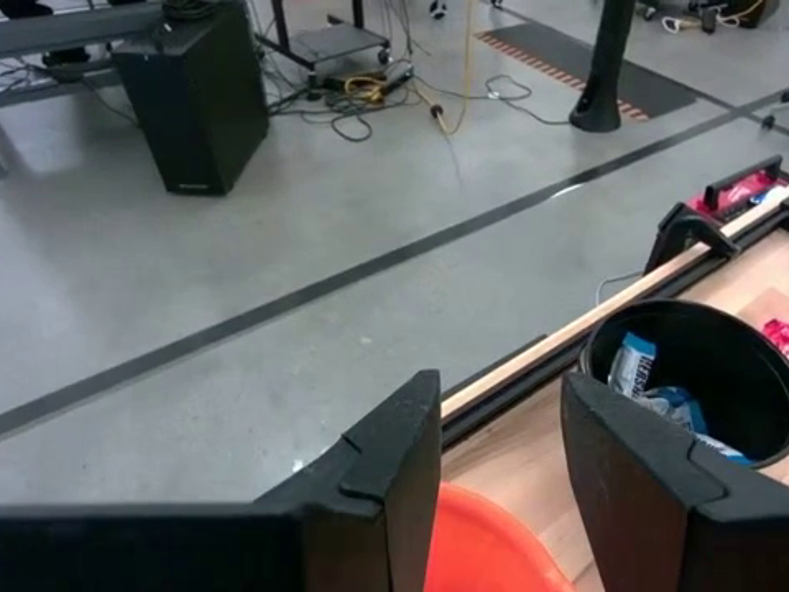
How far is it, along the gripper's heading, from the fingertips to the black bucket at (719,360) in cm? 28.6
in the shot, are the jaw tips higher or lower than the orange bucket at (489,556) higher
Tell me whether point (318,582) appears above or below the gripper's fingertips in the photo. below
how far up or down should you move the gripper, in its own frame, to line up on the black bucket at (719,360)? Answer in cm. down by 13.4
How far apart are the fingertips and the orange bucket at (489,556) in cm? 20.3
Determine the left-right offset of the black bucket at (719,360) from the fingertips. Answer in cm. right by 19.9
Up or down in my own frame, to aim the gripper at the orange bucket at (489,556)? down
